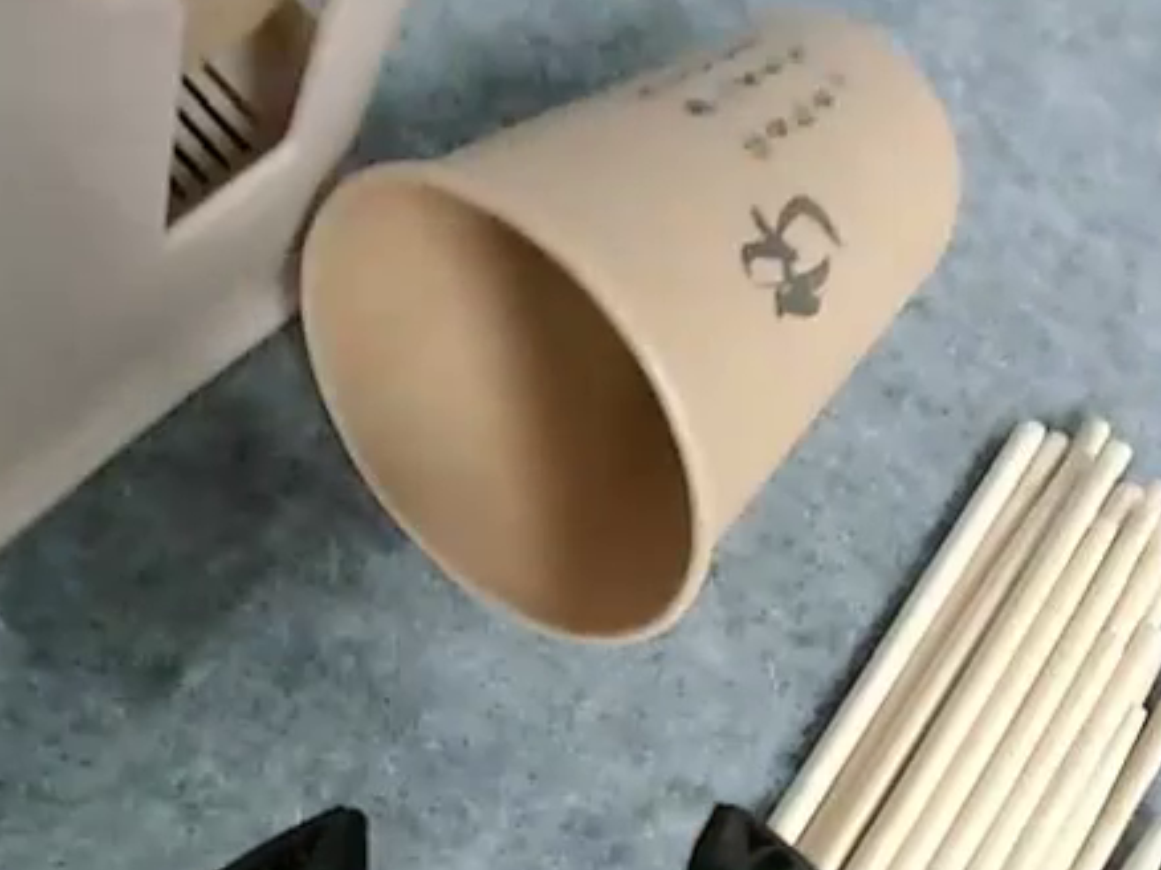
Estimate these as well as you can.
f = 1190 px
To fit around the brown paper cup at (x=618, y=295), the fingers should spread six centimetres.
Measured end to end, the brown paper cup at (x=618, y=295) is approximately ten centimetres.
The brown paper cup at (x=618, y=295) is at a depth of fourteen centimetres.
